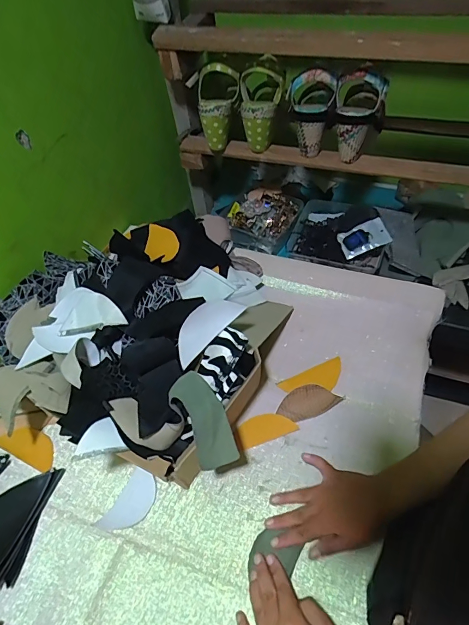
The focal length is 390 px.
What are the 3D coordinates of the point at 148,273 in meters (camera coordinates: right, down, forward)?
(-0.119, -0.054, 0.541)

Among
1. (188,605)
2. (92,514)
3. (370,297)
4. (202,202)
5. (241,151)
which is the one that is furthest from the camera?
(202,202)

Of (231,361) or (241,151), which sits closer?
(231,361)

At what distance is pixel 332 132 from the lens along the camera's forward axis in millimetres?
774

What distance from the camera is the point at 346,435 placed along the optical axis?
21.44 inches

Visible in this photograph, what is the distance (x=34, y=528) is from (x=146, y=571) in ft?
0.53

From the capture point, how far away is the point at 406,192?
0.94 meters

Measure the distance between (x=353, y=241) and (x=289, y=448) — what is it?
476 millimetres

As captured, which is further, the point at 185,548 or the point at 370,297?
the point at 370,297

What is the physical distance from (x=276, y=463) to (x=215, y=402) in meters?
0.14

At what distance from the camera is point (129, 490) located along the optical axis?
524mm

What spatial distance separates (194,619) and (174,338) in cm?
31.8

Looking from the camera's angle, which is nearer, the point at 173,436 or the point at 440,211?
the point at 173,436

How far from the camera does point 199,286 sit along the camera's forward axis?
527mm

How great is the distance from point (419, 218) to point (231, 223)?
1.395 ft

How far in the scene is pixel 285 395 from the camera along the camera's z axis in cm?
58.5

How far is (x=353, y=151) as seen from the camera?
2.231 ft

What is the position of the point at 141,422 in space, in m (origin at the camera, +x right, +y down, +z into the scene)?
(-0.104, 0.123, 0.438)

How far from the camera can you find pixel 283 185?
1.10 metres

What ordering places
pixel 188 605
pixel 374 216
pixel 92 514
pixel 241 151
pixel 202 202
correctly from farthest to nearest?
pixel 202 202, pixel 374 216, pixel 241 151, pixel 92 514, pixel 188 605

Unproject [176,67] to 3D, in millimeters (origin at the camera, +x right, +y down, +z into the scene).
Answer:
(-100, -420, 672)

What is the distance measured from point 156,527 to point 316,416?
0.26 metres

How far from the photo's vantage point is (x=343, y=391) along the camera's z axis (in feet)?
1.92
